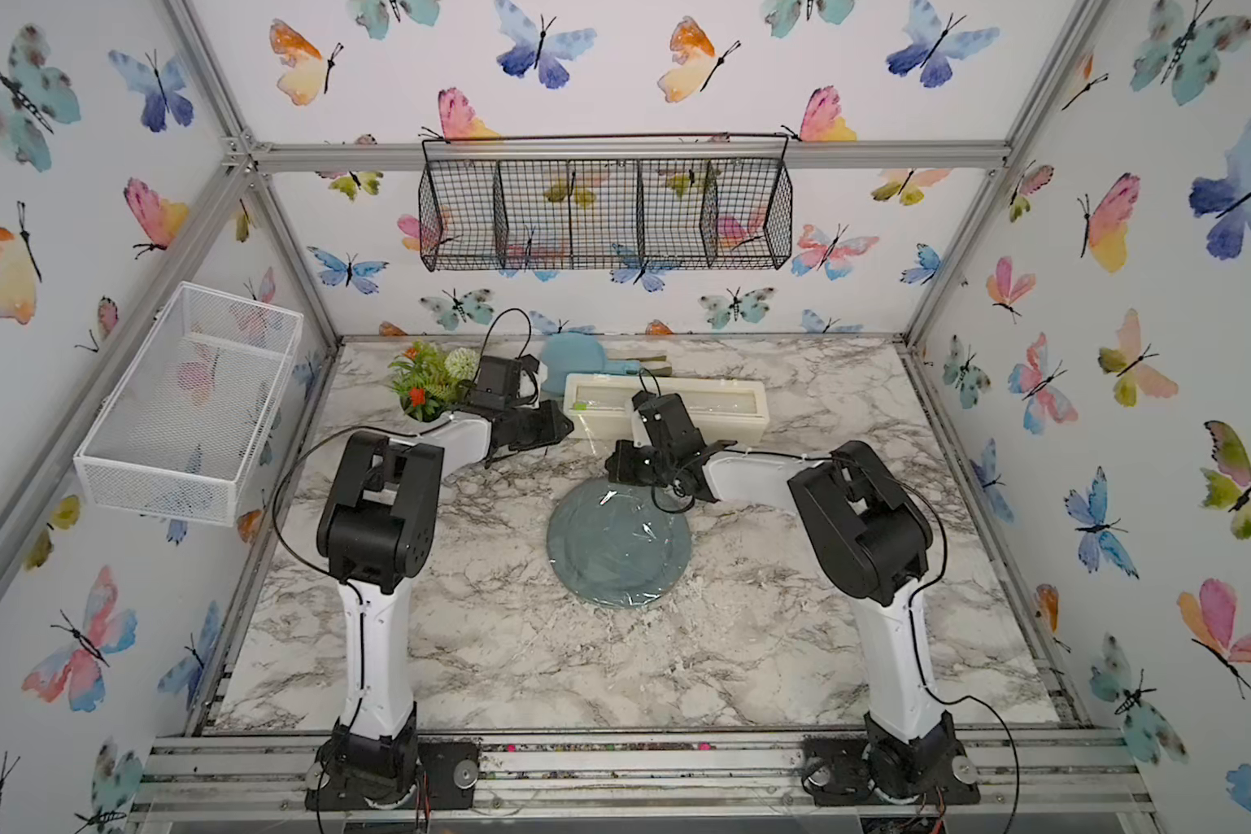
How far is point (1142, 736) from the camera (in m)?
0.750
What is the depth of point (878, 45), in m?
0.852
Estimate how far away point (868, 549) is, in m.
0.558
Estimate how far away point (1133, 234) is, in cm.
76.1
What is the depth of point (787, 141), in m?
0.926
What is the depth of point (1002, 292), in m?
1.011
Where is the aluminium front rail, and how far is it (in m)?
(167, 774), 0.765 m
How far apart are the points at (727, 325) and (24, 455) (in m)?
1.076
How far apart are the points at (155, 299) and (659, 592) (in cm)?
75.4
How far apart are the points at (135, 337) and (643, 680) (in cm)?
74.8
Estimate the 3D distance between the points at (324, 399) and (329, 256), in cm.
27.0
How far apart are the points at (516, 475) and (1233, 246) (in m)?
0.933
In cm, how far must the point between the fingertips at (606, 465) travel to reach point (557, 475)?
8.4
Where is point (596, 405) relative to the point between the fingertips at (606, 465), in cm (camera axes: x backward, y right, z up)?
-0.9, -1.6, 10.1
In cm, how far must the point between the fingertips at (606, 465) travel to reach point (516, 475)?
15.3
